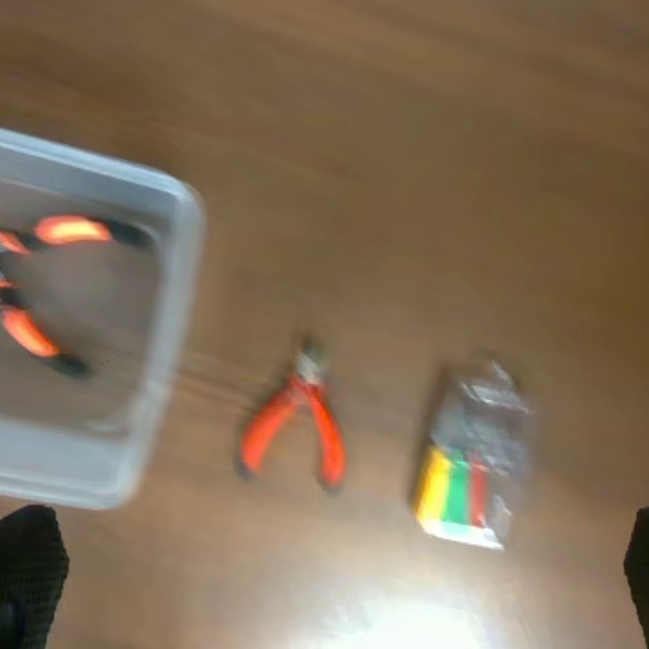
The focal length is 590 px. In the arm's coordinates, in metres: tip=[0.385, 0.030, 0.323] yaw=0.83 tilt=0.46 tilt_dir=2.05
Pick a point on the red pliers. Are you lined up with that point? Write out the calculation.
Red pliers: pixel (305, 379)
Going straight down, the gripper lands at: (266, 372)
Gap right in the picture ≈ 0.028 m
Gap up in the picture ≈ -0.005 m
Picture right, in the arm's axes = (cos(yaw), sin(yaw)) = (cos(0.83), sin(0.83)) = (0.675, 0.738)
Picture up, in the arm's axes = (-sin(yaw), cos(yaw)) = (-0.738, 0.675)
Move = gap right * picture right + gap up * picture up = 0.028 * (0.675, 0.738) + (-0.005) * (-0.738, 0.675) = (0.023, 0.017) m
Goal = tip + move = (0.385, 0.030) + (0.023, 0.017) = (0.408, 0.047) m
Length of the move = sqrt(0.023^2 + 0.017^2) = 0.029 m
Lined up (within 0.02 m)? 0.029 >= 0.02, so no
